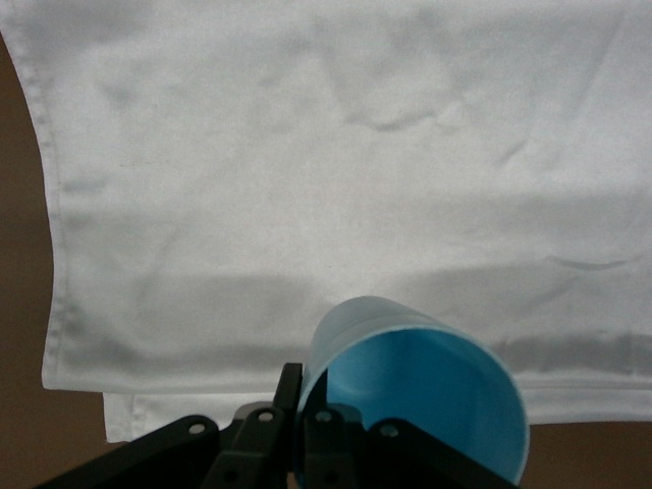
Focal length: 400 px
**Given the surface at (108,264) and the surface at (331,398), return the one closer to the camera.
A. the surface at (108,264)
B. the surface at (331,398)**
B

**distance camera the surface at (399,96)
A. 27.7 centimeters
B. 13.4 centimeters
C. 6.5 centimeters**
A

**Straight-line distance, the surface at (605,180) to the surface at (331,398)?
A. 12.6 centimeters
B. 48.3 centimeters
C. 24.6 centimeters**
C

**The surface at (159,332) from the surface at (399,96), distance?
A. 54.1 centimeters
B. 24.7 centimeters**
B

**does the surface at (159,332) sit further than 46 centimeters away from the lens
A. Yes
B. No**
B

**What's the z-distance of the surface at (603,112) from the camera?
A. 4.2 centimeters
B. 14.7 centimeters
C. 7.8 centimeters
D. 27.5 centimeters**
D

